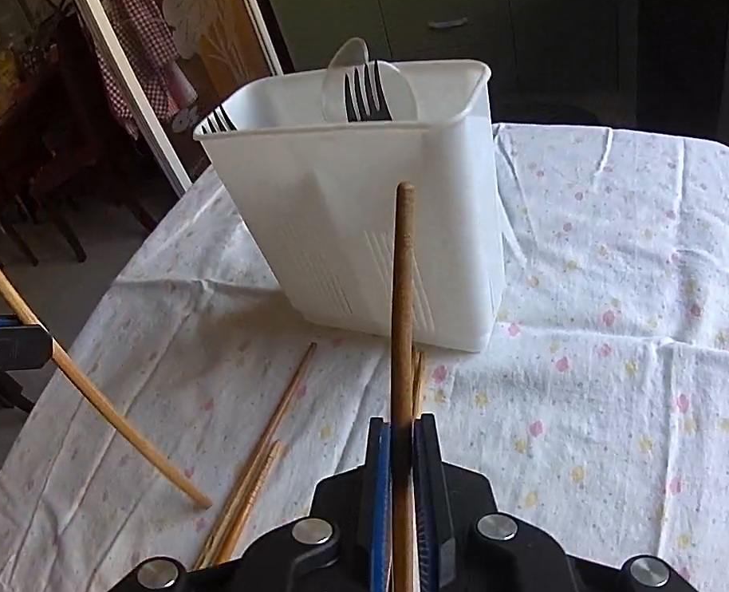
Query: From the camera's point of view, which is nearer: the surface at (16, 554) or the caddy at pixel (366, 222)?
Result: the caddy at pixel (366, 222)
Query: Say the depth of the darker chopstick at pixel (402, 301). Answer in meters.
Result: around 0.136 m
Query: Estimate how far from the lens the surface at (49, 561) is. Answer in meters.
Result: around 0.259 m
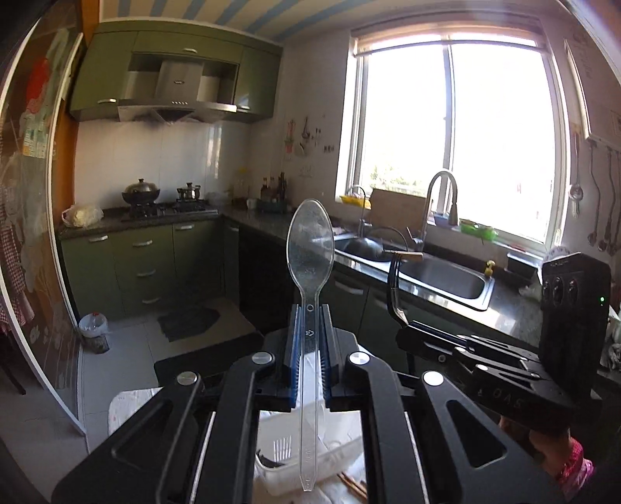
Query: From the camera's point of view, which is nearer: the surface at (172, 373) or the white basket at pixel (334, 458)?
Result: the white basket at pixel (334, 458)
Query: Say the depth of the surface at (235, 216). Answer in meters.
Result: around 1.607 m
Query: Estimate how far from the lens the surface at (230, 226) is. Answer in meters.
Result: around 1.597 m
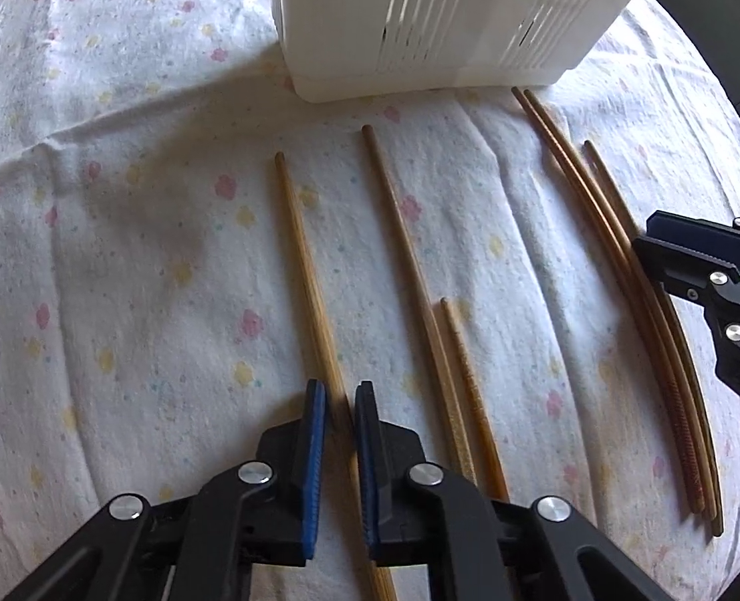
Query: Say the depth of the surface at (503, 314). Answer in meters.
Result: around 0.142 m
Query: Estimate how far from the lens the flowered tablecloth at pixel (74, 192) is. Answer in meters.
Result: around 0.127 m
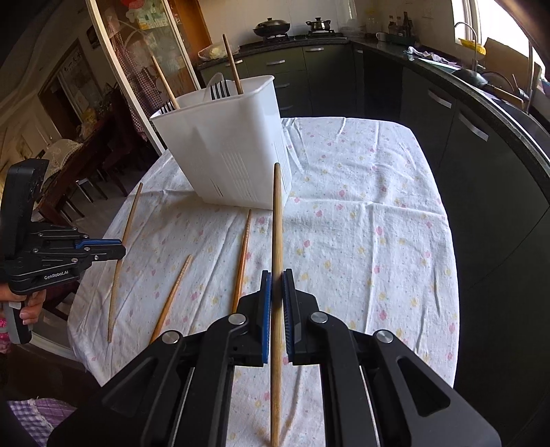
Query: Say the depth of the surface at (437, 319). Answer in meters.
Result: around 0.149 m
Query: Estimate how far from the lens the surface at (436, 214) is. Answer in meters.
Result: around 0.214 m
